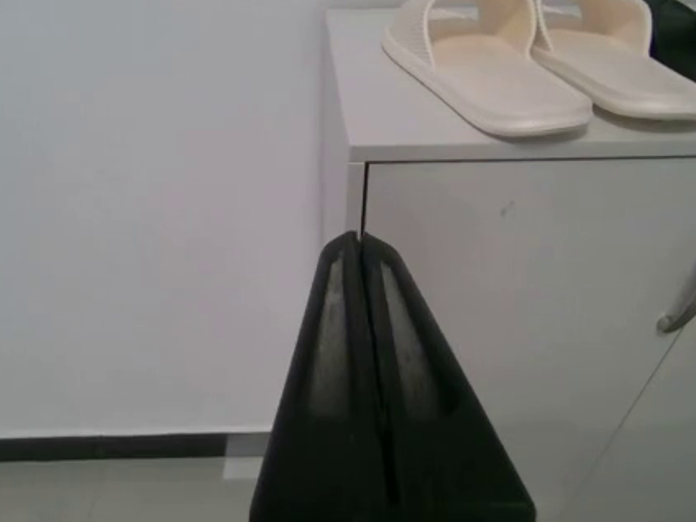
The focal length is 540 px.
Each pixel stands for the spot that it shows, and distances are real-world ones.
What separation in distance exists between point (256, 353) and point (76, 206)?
24.6 centimetres

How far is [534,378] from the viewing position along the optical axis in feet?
1.088

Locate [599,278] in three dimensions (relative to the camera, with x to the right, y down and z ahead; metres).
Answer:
(0.129, 0.009, 0.283)

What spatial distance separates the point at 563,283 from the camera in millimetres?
282

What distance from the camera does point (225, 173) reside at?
0.455m

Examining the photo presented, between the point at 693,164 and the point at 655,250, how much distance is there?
4.7cm

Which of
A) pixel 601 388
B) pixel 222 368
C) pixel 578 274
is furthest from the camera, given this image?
pixel 222 368

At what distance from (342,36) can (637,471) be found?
39.4cm

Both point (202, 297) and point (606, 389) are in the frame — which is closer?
point (606, 389)

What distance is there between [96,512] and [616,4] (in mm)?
733

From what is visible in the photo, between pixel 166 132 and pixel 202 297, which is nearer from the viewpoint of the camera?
pixel 166 132

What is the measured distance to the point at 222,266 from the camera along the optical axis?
0.514m

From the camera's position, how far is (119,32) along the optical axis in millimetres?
385

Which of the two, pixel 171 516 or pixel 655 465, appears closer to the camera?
pixel 655 465

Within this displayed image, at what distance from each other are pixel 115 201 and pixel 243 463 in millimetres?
411

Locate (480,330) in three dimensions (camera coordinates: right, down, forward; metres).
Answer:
(0.071, 0.038, 0.297)

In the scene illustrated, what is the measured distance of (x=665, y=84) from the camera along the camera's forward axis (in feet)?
0.797

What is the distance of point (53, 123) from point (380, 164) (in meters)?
0.325

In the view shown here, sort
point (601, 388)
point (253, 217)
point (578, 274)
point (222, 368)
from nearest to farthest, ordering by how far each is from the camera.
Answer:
point (578, 274), point (601, 388), point (253, 217), point (222, 368)

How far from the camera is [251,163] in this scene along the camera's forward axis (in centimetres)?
45.2

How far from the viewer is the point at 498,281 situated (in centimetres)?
27.4

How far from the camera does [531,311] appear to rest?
0.291 metres

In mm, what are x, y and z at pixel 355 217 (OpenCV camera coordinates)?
(2, -19, 236)
